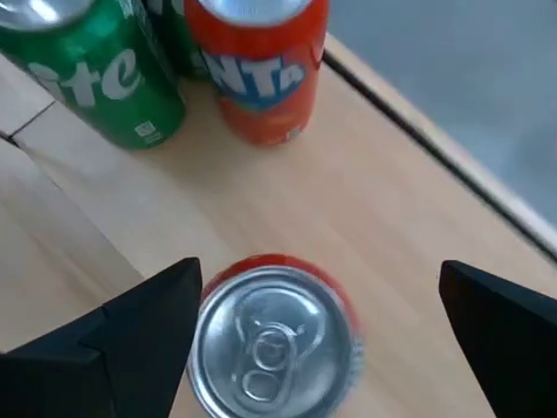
(1) So how far is the spot at [465, 107] from the spot at [413, 31], in metres?
Solution: 0.321 metres
(2) Which of the two, the spot at [338, 251] or the spot at [518, 397], is further from the camera?
Solution: the spot at [338, 251]
(3) closer to camera: the spot at [510, 396] or the spot at [485, 22]?
Solution: the spot at [510, 396]
(4) closer one? the spot at [413, 31] / the spot at [391, 100]
Solution: the spot at [391, 100]
